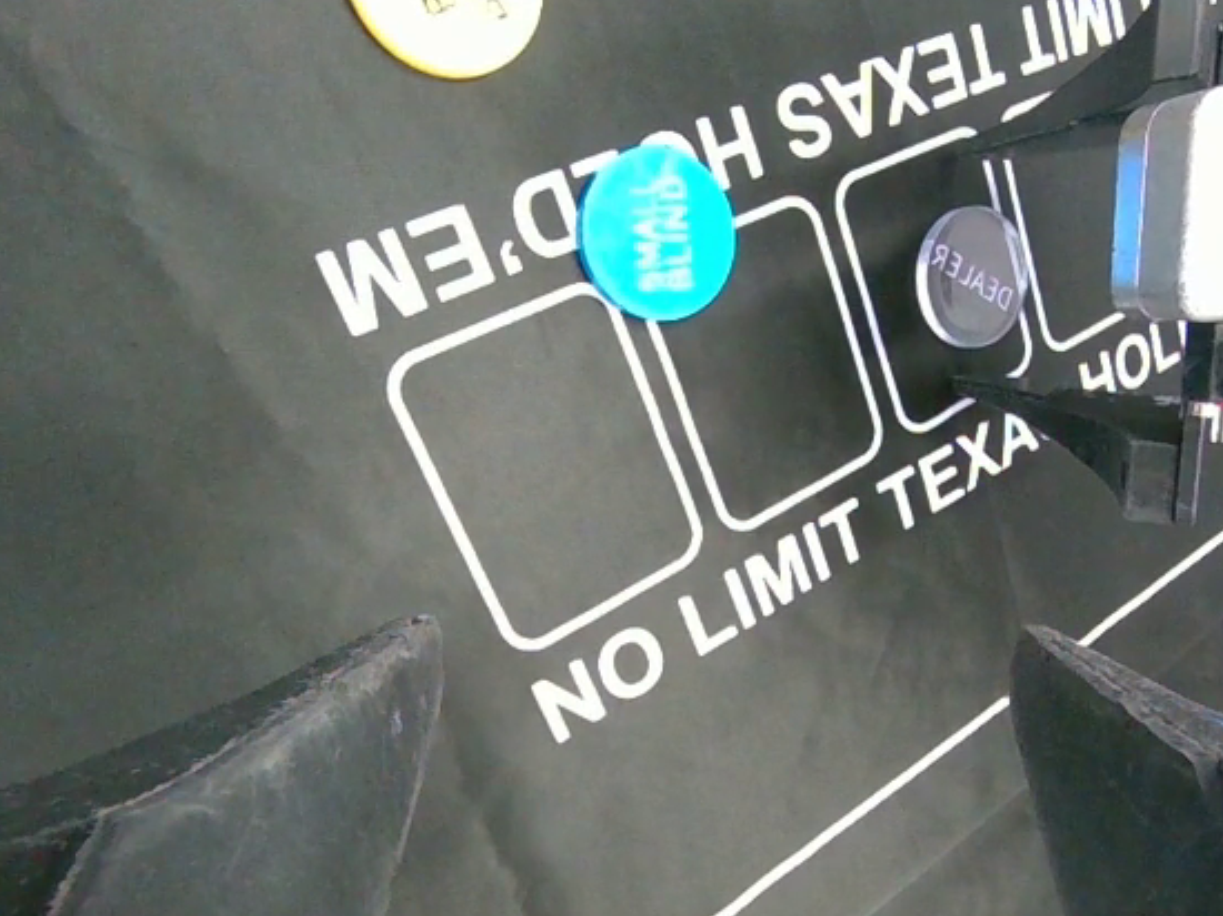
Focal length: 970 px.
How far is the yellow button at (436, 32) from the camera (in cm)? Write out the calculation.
Physical span ≈ 4.2 cm
Endpoints: (370, 32), (534, 32)
Span in pixels = 534 - 370 = 164 px
Distance = focal length · physical span / span in pixels = 970 · 4.2 / 164 = 24.8 cm
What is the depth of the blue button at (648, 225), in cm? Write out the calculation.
Physical span ≈ 5.0 cm
Endpoints: (597, 174), (718, 295)
Span in pixels = √((718 - 597)² + (295 - 174)²) = 171 px
Distance = focal length · physical span / span in pixels = 970 · 5.0 / 171 = 28.4 cm
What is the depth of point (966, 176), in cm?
34.4
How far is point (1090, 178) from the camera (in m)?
0.38
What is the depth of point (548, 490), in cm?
28.3
